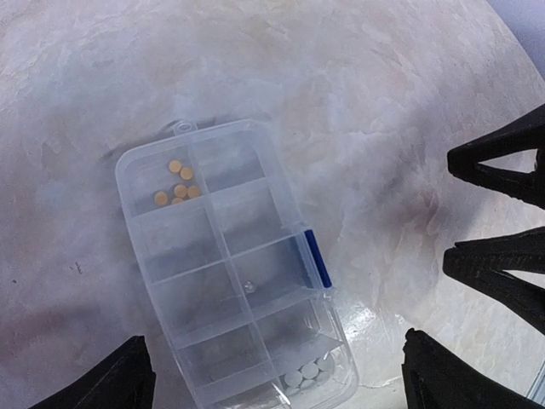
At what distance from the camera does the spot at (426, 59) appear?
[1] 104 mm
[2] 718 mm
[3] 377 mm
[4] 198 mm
[4]
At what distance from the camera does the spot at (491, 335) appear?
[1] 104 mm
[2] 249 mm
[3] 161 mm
[3]
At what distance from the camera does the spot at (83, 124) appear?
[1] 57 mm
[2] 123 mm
[2]
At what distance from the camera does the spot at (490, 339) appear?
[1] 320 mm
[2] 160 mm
[2]
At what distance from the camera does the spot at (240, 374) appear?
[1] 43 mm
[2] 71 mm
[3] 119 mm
[3]
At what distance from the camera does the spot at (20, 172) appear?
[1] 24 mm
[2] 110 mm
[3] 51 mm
[2]
